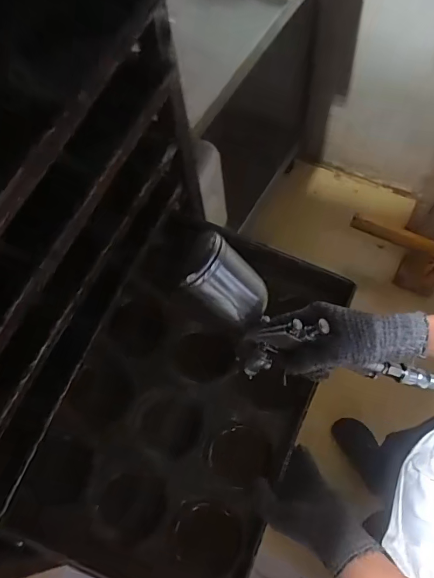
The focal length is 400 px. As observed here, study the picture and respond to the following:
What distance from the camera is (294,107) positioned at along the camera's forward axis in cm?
214.0

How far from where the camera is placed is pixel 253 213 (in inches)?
72.95

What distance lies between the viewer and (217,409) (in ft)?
1.937

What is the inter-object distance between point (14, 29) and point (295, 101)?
1913 mm

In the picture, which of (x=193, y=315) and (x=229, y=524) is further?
(x=193, y=315)

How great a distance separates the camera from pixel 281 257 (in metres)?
0.674

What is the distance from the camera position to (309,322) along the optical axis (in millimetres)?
418

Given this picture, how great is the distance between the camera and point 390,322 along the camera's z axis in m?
0.405

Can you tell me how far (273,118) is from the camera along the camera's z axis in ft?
7.271

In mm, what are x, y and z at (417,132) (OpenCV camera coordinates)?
(680, -508, 1390)

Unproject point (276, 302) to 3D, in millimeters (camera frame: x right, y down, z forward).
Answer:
(102, 30, 665)

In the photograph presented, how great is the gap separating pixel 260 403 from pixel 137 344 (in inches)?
8.07

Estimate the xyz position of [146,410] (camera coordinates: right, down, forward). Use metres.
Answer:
(-0.101, 0.187, 0.587)

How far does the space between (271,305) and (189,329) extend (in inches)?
5.73

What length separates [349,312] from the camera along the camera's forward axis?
0.416 metres

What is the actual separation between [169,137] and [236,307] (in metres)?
0.251

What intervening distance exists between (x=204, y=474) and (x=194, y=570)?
0.121 m

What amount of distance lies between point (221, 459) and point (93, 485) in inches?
6.98

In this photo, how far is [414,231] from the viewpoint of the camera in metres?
1.437
